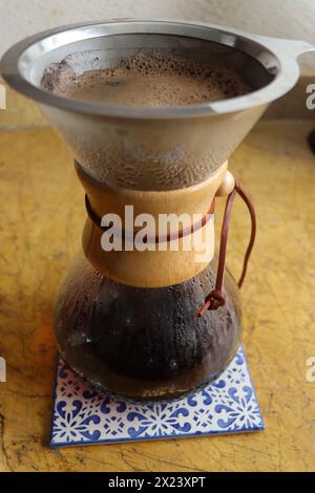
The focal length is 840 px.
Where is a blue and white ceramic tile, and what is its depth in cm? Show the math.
Position in the image: (153, 418)
Endpoints: (53, 418), (256, 405)
Size in the image = √((256 - 53)² + (418 - 405)²) = 203 px
Physical size ≈ 14.0 cm
Distance from the camera = focal length × physical size / size in the image = 840 × 14.0 / 203 = 57.9 cm
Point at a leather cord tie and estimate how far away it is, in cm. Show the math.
Position in the image: (218, 292)
Endpoints: (213, 309), (244, 190)
Size in the image = √((244 - 213)² + (309 - 190)²) = 123 px
Physical size ≈ 8.0 cm
Distance from the camera = focal length × physical size / size in the image = 840 × 8.0 / 123 = 54.6 cm
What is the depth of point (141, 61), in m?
0.533
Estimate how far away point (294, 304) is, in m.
0.671
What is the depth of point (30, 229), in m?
0.740
